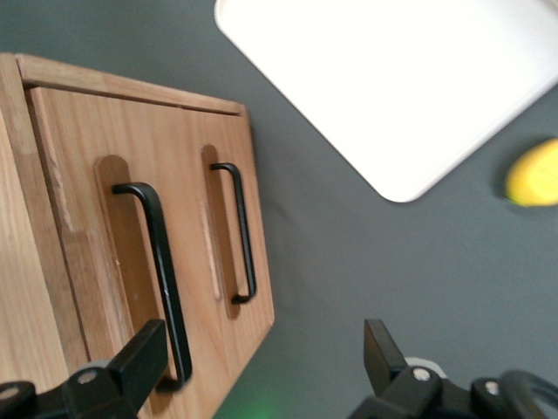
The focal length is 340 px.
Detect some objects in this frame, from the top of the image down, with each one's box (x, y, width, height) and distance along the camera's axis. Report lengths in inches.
1. white cutting board: [215, 0, 343, 202], 16.5 in
2. wooden cabinet: [0, 55, 274, 363], 8.6 in
3. yellow lemon: [506, 138, 52, 69], 14.3 in

